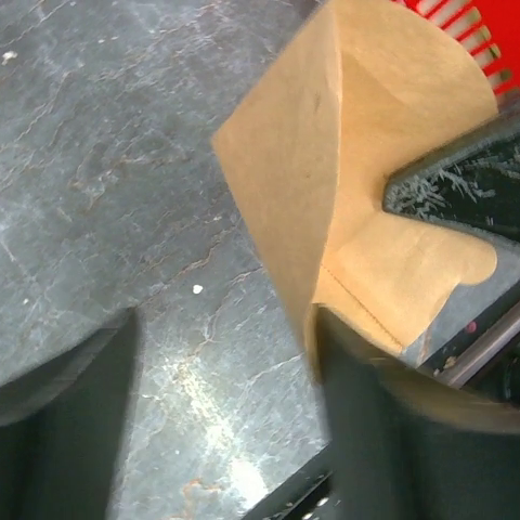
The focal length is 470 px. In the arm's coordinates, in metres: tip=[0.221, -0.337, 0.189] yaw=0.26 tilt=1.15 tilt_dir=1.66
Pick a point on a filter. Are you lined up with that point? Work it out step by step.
Filter: at (351, 164)
Going straight down, the gripper lands at: (133, 348)
Gap right in the image ≈ 0.036 m
Gap up in the image ≈ 0.050 m
Image right, in the arm's axes = (cos(yaw), sin(yaw)) = (cos(0.26), sin(0.26)) = (0.966, 0.257)
Image up, in the arm's axes = (-sin(yaw), cos(yaw)) = (-0.257, 0.966)
Move = gap right × image right + gap up × image up = 0.036 × (0.966, 0.257) + 0.050 × (-0.257, 0.966) = (0.022, 0.058) m
Target = tip + move = (0.221, -0.337) + (0.022, 0.058) = (0.243, -0.279) m
Distance to move = √(0.022² + 0.058²) = 0.062 m
Lined up (within 0.02 m)? 0.062 ≥ 0.02, so no
